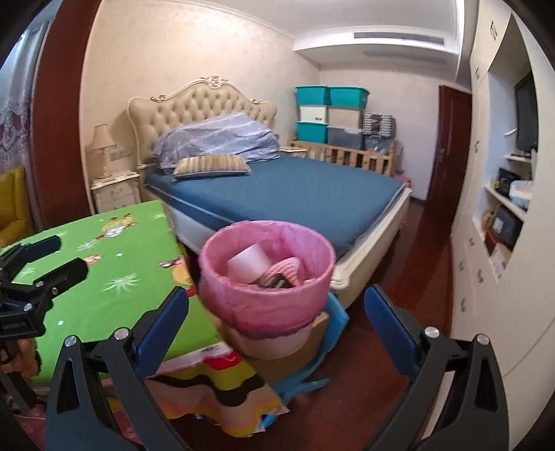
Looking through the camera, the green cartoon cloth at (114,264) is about 12.5 inches away.
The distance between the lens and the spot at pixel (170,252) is 14.7 inches.
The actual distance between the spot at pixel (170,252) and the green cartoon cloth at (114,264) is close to 4.8 inches.
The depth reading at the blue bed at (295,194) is 43.9 inches.
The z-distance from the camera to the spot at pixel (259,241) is 18.6 inches.
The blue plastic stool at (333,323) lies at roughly 19.4 inches from the camera.
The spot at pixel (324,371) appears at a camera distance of 30.1 inches.
